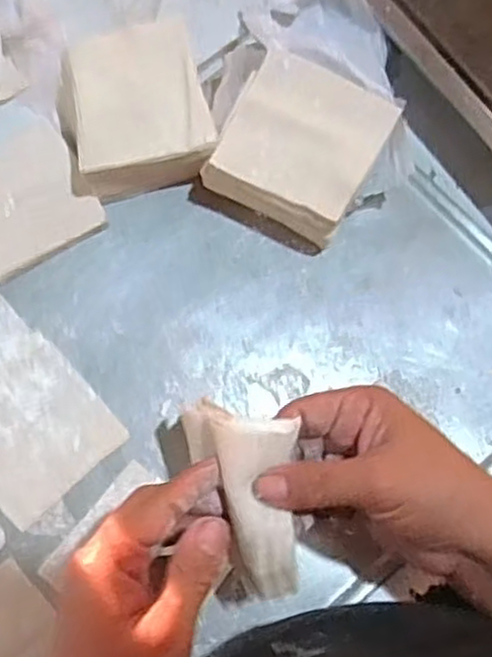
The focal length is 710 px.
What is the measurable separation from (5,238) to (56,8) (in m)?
0.186

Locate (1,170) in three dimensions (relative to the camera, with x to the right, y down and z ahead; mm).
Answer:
(-161, -104, 463)

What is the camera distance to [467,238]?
48.1 centimetres

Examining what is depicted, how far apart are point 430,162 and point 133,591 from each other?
13.64 inches

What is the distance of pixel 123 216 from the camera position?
1.550 ft

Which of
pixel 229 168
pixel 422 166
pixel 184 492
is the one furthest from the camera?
pixel 422 166

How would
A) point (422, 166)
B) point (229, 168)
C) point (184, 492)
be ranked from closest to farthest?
point (184, 492) → point (229, 168) → point (422, 166)

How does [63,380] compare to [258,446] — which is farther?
[63,380]

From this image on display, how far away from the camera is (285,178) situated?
43.1cm

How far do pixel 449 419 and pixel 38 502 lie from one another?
0.256 m

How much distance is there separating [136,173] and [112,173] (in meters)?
0.014

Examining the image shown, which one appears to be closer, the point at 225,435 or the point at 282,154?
the point at 225,435

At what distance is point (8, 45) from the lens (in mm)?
504

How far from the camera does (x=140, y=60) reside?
0.446m

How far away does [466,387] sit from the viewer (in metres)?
0.456

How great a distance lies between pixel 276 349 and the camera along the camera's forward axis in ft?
1.506

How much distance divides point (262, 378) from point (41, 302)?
15.1 centimetres

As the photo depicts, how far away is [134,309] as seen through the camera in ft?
1.517

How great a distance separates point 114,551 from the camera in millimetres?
300

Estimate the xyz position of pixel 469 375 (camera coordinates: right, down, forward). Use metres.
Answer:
(0.139, 0.029, 0.458)

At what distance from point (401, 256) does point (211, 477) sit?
0.709ft

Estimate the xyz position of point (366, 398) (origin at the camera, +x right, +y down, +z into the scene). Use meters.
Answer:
(0.059, 0.034, 0.353)

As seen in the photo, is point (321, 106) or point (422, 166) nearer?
point (321, 106)
